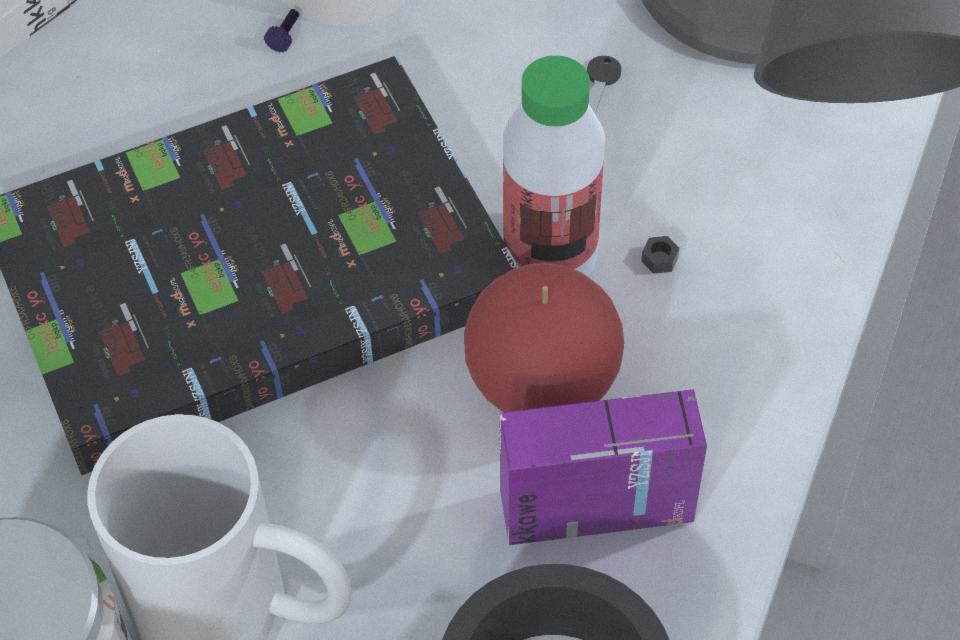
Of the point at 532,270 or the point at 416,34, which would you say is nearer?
the point at 532,270

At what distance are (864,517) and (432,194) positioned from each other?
1.019 meters

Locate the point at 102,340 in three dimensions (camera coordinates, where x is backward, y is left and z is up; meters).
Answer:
(-0.892, 0.176, -0.010)

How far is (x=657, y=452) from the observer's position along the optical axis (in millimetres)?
802

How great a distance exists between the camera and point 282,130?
0.960m

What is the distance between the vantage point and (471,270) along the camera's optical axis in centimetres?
91.1

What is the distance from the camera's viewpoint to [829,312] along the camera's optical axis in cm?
92.3

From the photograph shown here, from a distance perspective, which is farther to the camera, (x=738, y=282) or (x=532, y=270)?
(x=738, y=282)

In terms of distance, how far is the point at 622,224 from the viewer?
95.4 centimetres

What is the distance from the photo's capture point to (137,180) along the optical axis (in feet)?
3.097

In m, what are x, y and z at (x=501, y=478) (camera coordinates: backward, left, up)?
(-0.850, -0.010, -0.070)

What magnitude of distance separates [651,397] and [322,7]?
0.326 m

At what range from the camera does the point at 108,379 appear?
88.0cm

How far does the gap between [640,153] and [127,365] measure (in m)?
0.283

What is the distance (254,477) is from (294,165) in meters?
0.241

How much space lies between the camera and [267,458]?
2.894 feet
